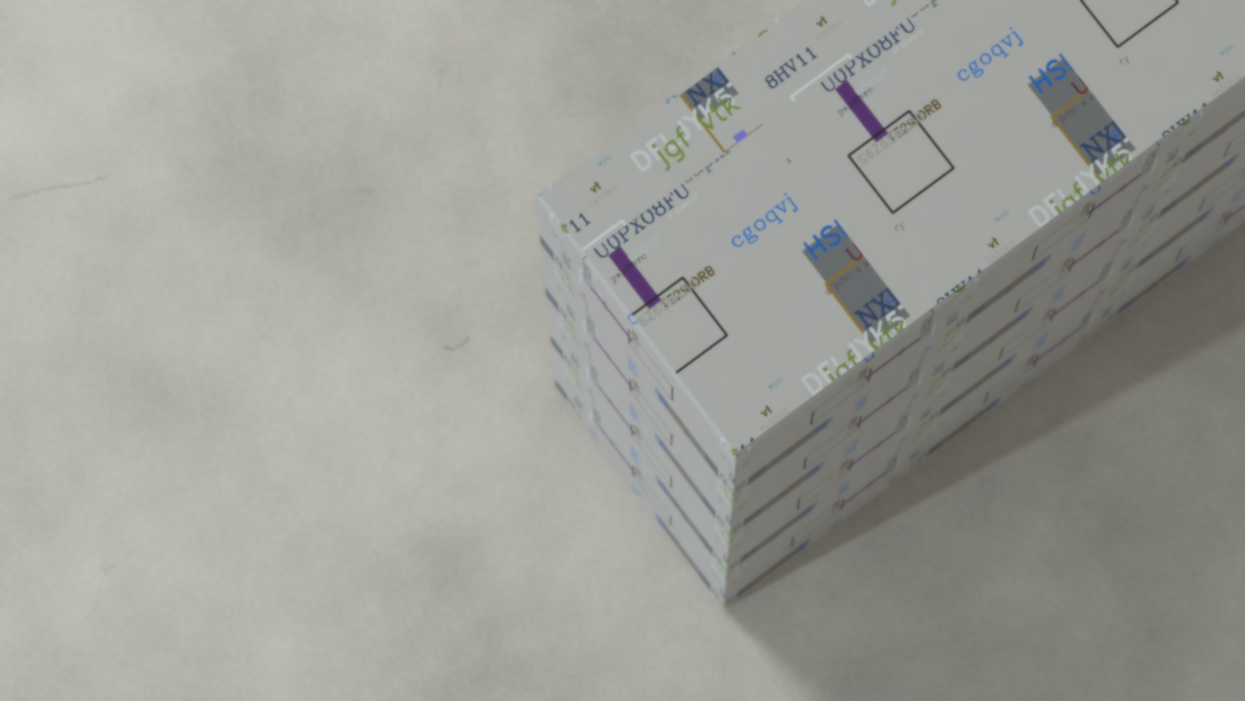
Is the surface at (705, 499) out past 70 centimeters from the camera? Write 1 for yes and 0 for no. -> 1
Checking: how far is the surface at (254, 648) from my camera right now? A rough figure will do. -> 118 centimeters
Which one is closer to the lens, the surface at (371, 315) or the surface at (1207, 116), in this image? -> the surface at (1207, 116)
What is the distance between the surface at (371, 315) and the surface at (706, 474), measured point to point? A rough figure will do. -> 17 centimeters
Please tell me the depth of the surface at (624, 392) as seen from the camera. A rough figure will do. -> 108 centimeters
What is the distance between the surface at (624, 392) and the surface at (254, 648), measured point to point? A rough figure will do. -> 14 centimeters
